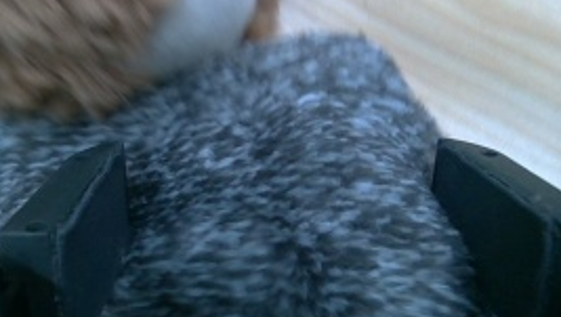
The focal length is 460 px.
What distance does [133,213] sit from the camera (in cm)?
9.4

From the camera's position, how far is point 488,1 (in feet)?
0.529

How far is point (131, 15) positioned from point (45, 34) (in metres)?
0.021

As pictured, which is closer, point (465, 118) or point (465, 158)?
point (465, 158)

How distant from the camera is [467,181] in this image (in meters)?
0.088

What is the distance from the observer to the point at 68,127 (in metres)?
0.104

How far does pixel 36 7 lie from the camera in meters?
0.099

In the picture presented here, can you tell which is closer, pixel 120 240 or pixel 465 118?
pixel 120 240

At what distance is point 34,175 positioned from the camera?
0.310 feet

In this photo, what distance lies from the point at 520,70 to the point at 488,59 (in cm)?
1.0

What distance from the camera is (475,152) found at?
0.091m

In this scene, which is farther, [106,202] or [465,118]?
[465,118]

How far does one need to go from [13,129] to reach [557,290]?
111mm

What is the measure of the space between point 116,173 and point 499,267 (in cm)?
6.9

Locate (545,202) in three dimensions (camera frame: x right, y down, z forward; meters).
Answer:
(0.041, 0.007, 0.075)

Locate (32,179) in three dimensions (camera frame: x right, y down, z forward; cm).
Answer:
(-5.3, 0.5, 9.4)

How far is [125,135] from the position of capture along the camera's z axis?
10.3 cm
